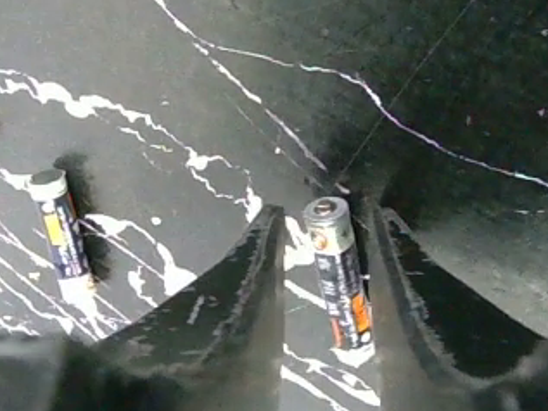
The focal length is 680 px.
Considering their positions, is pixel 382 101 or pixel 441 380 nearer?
pixel 441 380

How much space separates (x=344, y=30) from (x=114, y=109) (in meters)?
0.070

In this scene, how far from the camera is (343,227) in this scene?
0.495 ft

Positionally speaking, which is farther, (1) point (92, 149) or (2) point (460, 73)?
(1) point (92, 149)

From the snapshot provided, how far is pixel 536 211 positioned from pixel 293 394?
10.0cm

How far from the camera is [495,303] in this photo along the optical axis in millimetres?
148

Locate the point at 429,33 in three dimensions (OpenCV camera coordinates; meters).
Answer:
(0.029, -0.032, 0.122)

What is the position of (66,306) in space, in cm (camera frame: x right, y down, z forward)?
(-6.8, 3.3, 23.6)

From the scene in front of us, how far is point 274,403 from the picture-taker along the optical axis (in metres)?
0.129

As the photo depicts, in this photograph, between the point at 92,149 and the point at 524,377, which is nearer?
the point at 524,377

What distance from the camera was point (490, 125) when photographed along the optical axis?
12.6 centimetres

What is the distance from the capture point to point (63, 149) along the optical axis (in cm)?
19.2

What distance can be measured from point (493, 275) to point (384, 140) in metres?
0.038

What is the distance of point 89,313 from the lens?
0.760 feet

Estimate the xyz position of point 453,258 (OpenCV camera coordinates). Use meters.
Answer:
(0.040, 0.012, 0.147)

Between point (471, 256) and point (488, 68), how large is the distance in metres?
0.044

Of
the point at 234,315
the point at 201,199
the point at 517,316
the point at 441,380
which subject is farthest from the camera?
the point at 201,199

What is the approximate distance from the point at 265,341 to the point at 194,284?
16 millimetres

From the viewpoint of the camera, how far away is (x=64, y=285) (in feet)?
0.693

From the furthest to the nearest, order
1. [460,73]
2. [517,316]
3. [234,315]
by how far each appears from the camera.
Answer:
[517,316] → [460,73] → [234,315]

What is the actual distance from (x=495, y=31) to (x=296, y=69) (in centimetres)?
4.3

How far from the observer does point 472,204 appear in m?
0.137

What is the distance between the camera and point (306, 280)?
174 millimetres
